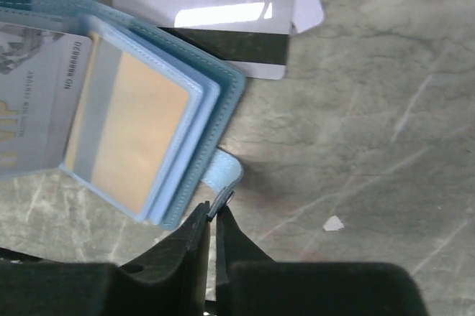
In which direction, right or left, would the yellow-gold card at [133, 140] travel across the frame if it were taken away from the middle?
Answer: left
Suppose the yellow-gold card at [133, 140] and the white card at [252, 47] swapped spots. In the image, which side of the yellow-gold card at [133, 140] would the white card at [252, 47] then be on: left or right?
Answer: left
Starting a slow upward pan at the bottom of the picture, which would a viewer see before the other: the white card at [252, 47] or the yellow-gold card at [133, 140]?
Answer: the yellow-gold card
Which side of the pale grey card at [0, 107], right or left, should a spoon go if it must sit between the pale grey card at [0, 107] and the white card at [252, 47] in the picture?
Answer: right
